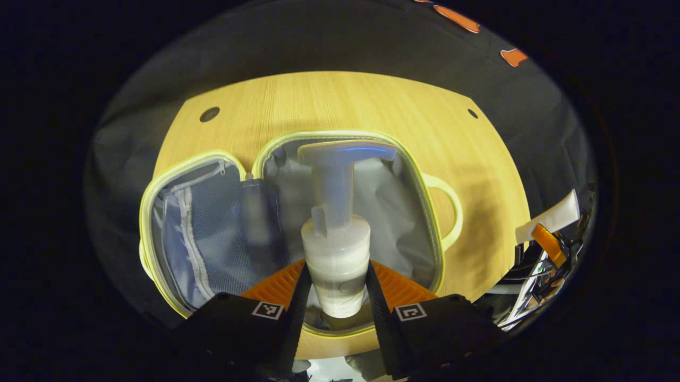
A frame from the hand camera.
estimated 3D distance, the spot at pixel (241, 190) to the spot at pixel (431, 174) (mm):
352
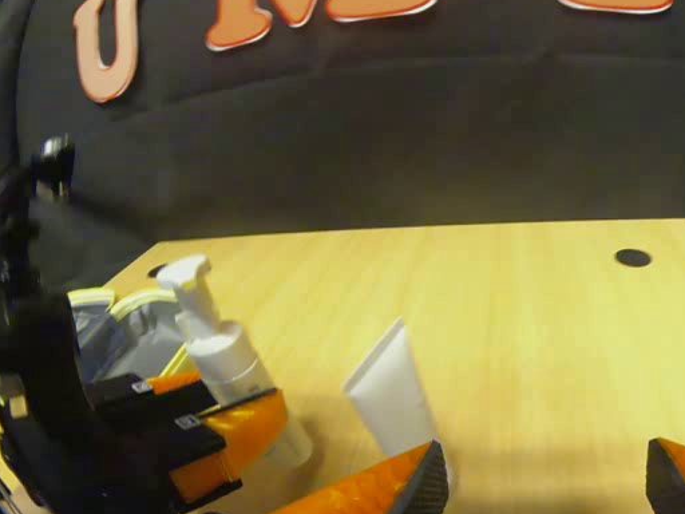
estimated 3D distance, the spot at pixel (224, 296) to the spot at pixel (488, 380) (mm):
450
